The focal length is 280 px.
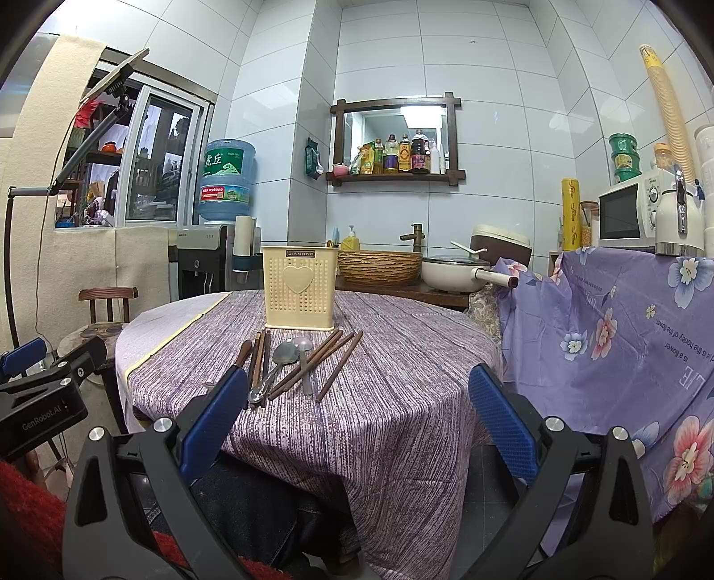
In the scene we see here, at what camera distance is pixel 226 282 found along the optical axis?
1060mm

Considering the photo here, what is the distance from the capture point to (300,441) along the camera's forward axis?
0.673 feet

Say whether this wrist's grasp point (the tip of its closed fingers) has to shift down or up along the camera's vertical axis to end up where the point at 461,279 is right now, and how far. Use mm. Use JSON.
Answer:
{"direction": "up", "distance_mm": 70}

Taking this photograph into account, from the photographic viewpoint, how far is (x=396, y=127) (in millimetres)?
1374

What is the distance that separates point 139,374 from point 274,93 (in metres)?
1.467

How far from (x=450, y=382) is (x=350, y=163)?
4.787ft

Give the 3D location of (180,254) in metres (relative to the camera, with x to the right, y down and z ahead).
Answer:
(-0.828, -0.157, 1.082)

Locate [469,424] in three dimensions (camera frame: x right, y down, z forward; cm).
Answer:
(13.7, 16.8, 28.8)

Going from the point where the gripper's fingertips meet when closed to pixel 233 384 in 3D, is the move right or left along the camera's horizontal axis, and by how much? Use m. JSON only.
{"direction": "left", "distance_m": 0.052}

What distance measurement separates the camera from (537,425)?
65 millimetres

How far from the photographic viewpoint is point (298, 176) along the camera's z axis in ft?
4.057

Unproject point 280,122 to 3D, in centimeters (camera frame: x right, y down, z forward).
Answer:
(-38.7, -83.0, 115.6)

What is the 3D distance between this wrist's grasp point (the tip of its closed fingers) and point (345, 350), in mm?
293

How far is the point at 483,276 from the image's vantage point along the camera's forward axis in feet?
2.852

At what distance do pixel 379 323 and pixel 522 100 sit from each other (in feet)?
5.174

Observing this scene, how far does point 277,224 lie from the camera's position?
1223 mm

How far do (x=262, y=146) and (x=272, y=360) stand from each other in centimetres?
123.3

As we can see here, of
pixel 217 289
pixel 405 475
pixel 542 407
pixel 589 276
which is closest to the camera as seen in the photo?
pixel 405 475

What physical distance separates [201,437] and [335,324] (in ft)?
1.603

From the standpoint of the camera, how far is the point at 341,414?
0.788 ft

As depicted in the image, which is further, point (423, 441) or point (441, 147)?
point (441, 147)

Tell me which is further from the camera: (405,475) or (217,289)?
(217,289)

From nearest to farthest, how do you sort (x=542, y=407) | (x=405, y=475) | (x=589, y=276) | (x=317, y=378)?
(x=405, y=475)
(x=317, y=378)
(x=542, y=407)
(x=589, y=276)

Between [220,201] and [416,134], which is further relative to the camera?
[416,134]

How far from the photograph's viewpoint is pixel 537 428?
0.211 feet

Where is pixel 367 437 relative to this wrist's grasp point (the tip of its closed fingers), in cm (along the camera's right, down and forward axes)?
(0.8, 9.9, 9.4)

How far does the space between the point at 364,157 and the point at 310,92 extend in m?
0.492
